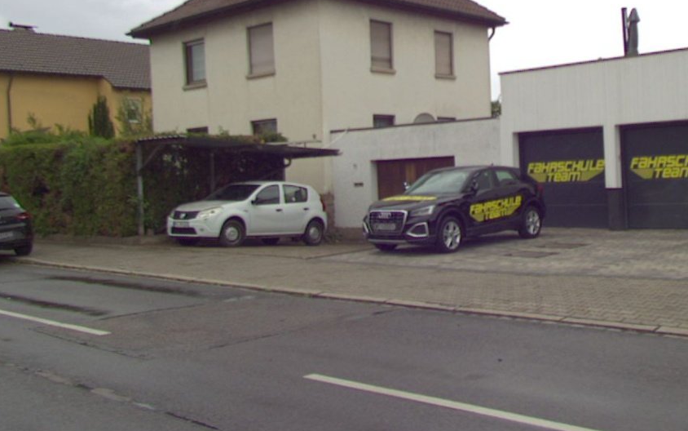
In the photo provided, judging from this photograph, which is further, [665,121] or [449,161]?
[449,161]

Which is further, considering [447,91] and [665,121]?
[447,91]

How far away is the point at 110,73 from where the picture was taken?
149 ft

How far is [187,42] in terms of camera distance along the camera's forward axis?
2783 cm

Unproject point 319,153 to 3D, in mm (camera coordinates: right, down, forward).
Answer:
(-588, -1524, 20928)

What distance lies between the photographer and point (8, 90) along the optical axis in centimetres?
4169

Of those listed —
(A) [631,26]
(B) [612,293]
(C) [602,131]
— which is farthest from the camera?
(A) [631,26]

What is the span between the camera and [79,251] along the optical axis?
19.9 m

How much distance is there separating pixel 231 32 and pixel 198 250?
992cm

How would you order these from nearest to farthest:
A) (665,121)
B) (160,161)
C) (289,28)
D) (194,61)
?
(665,121)
(160,161)
(289,28)
(194,61)

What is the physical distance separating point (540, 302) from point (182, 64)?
21044 mm

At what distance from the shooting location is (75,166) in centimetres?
2059

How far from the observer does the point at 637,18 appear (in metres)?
18.5

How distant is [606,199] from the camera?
17.3 metres

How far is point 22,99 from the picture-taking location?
42.2 meters

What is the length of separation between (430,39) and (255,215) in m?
10.6

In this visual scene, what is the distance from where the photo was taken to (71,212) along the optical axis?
21728 millimetres

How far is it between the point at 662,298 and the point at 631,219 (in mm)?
8468

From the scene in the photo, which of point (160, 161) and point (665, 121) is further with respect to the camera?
point (160, 161)

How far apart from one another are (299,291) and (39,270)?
758cm

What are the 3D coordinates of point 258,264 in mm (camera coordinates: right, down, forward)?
(-1497, 850, 14866)

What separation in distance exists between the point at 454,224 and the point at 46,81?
33.8 m

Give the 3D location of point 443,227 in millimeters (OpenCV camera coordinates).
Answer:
(1776, 199, 14223)
